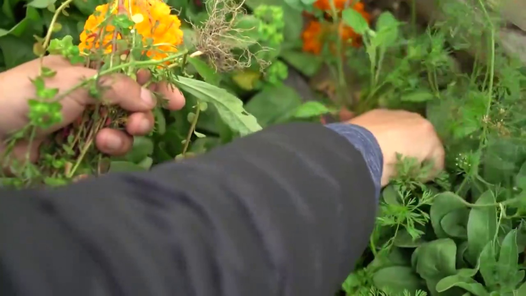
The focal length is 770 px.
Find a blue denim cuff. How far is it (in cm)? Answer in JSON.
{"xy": [364, 148], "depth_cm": 72.0}
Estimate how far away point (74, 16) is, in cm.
75.3
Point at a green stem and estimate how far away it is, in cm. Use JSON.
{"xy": [191, 130], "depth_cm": 70.7}
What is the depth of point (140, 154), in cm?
71.7
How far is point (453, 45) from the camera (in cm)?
79.7
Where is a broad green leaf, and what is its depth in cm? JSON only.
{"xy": [222, 105], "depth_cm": 70.0}
